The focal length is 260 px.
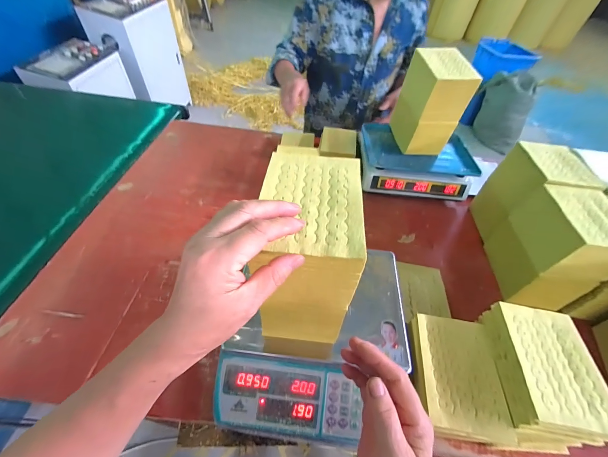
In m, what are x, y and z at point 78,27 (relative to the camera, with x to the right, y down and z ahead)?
(-1.683, -1.497, 1.956)

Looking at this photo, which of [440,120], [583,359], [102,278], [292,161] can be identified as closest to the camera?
[292,161]

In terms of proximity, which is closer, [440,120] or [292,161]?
[292,161]

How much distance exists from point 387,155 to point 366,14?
48.2 cm

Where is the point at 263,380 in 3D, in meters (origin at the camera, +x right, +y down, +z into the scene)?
(-0.063, 0.238, 0.412)

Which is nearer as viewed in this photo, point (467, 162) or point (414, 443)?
point (414, 443)

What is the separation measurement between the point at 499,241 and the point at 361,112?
65.8 cm

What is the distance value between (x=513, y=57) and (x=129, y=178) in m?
2.808

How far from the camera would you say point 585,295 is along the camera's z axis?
1.766 feet

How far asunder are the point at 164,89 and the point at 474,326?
2676mm

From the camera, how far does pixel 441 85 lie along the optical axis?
24.70 inches

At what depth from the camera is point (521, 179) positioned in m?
0.598

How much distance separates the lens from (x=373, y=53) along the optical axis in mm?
895

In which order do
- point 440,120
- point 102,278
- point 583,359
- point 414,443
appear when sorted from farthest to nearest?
point 440,120
point 102,278
point 583,359
point 414,443

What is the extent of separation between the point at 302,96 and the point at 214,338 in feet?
2.561

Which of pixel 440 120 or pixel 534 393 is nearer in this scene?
pixel 534 393

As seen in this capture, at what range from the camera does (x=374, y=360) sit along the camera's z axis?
0.859ft

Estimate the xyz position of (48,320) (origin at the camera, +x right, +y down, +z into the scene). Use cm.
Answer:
(-49.9, 17.9, 51.2)

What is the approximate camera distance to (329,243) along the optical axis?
0.846 feet

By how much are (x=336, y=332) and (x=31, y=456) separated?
312 millimetres

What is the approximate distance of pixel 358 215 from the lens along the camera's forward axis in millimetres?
283

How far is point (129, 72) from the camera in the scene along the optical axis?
1.835 m

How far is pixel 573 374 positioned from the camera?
14.53 inches
